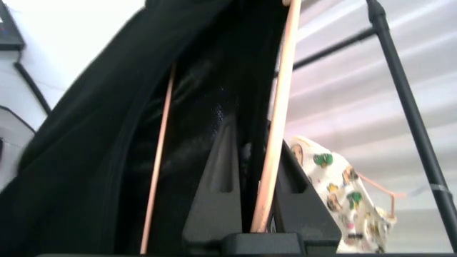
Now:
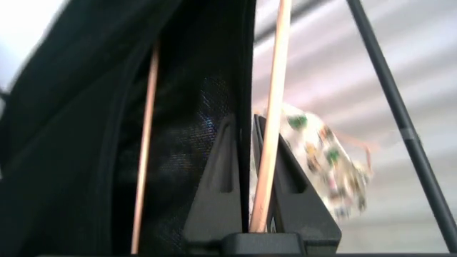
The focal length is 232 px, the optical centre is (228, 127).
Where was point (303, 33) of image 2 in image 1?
[329, 68]
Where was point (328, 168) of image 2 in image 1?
[348, 210]
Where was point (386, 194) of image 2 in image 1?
[404, 243]
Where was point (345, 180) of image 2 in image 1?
[365, 224]
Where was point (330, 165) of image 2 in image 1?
[351, 207]
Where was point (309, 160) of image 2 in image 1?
[329, 198]
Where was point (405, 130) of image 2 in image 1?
[436, 185]
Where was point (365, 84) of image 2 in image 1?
[391, 123]
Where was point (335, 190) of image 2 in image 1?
[353, 232]
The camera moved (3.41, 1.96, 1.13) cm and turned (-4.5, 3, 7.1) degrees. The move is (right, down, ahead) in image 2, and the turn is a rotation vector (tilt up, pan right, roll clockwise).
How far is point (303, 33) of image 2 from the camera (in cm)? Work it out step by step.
In image 1: (329, 68)
Lens distortion: small
With the camera's turn undone = (329, 68) rotated by (4.5, -3, -7.1) degrees = (308, 38)
Disparity in x = 308 − 303 = 5 px, too small to triangulate
Depth ≈ 124.0 cm
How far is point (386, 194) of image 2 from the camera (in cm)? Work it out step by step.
In image 1: (404, 243)
Lens distortion: small
With the camera's turn undone = (404, 243) rotated by (4.5, -3, -7.1) degrees = (391, 197)
Disparity in x = 391 − 386 = 5 px, too small to triangulate
Depth ≈ 89.6 cm
